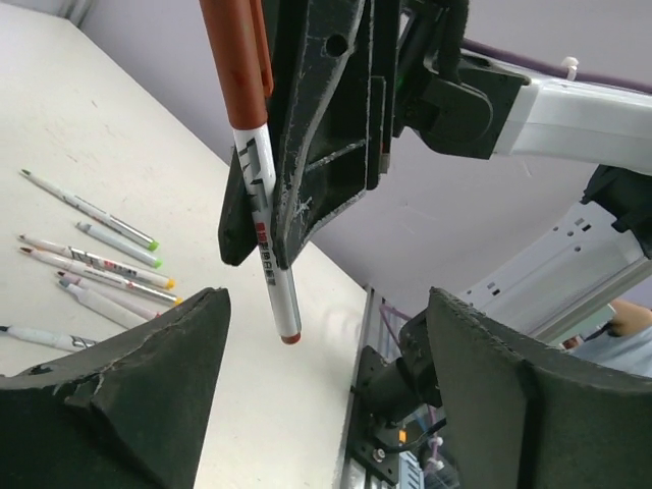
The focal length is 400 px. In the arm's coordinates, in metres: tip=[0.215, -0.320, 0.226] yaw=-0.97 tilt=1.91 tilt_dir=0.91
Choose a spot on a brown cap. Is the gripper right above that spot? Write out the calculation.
Brown cap: pixel (227, 17)
Going straight down, the gripper lands: below the picture
Error right in the picture ≈ -0.075 m
Error up in the picture ≈ -0.020 m, after correcting for the viewing angle (in raw pixels, the point is above the landing spot)
Picture right, in the arm's axes = (cos(yaw), sin(yaw)) = (cos(-0.97), sin(-0.97)) = (0.565, -0.825)
Picture up, in the arm's axes = (-sin(yaw), cos(yaw)) = (0.825, 0.565)
Move = error right · picture right + error up · picture up = -0.075 · (0.565, -0.825) + (-0.020) · (0.825, 0.565) = (-0.059, 0.051) m
Target = tip + move = (0.215, -0.320) + (-0.059, 0.051) = (0.156, -0.269) m
Length of the move = √((-0.059)² + 0.051²) = 0.078 m
Lined up (within 0.02 m)? 0.078 ≥ 0.02, so no
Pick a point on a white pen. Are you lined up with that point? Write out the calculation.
White pen: pixel (132, 272)
Going straight down, the gripper lands: below the picture
Error right in the picture ≈ -0.080 m
Error up in the picture ≈ 0.194 m
Picture right, in the arm's axes = (cos(yaw), sin(yaw)) = (cos(-0.97), sin(-0.97)) = (0.565, -0.825)
Picture up, in the arm's axes = (-sin(yaw), cos(yaw)) = (0.825, 0.565)
Move = error right · picture right + error up · picture up = -0.080 · (0.565, -0.825) + 0.194 · (0.825, 0.565) = (0.115, 0.176) m
Target = tip + move = (0.215, -0.320) + (0.115, 0.176) = (0.330, -0.144) m
Length of the move = √(0.115² + 0.176²) = 0.210 m
Lined up (within 0.02 m)? 0.210 ≥ 0.02, so no
